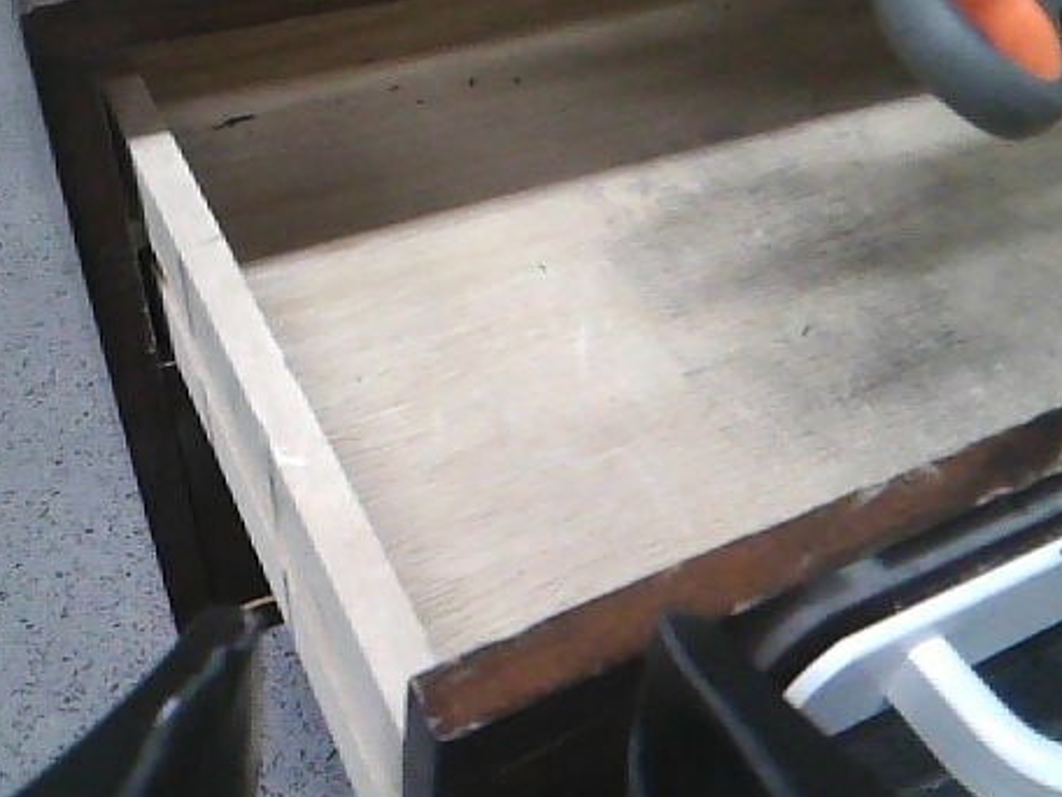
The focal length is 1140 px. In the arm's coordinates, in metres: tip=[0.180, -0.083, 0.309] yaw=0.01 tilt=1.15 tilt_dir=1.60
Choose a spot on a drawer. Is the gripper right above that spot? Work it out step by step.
Drawer: pixel (597, 304)
Spot straight below the gripper: (451, 713)
Error right in the image ≈ 0.037 m
Error up in the image ≈ 0.159 m
Image right, in the arm's axes = (cos(yaw), sin(yaw)) = (cos(0.01), sin(0.01)) = (1.000, 0.010)
Image up, in the arm's axes = (-sin(yaw), cos(yaw)) = (-0.010, 1.000)
Move = error right * image right + error up * image up = 0.037 * (1.000, 0.010) + 0.159 * (-0.010, 1.000) = (0.035, 0.159) m
Goal = tip + move = (0.180, -0.083) + (0.035, 0.159) = (0.215, 0.076) m
Distance to move = sqrt(0.035^2 + 0.159^2) = 0.163 m
Lined up (within 0.02 m)? 0.163 >= 0.02, so no
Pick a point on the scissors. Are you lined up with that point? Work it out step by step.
Scissors: pixel (979, 8)
Spot straight below the gripper: (451, 713)
Error right in the image ≈ 0.100 m
Error up in the image ≈ 0.146 m
Image right, in the arm's axes = (cos(yaw), sin(yaw)) = (cos(0.01), sin(0.01)) = (1.000, 0.010)
Image up, in the arm's axes = (-sin(yaw), cos(yaw)) = (-0.010, 1.000)
Move = error right * image right + error up * image up = 0.100 * (1.000, 0.010) + 0.146 * (-0.010, 1.000) = (0.099, 0.147) m
Goal = tip + move = (0.180, -0.083) + (0.099, 0.147) = (0.279, 0.064) m
Distance to move = sqrt(0.099^2 + 0.147^2) = 0.177 m
Lined up (within 0.02 m)? 0.177 >= 0.02, so no
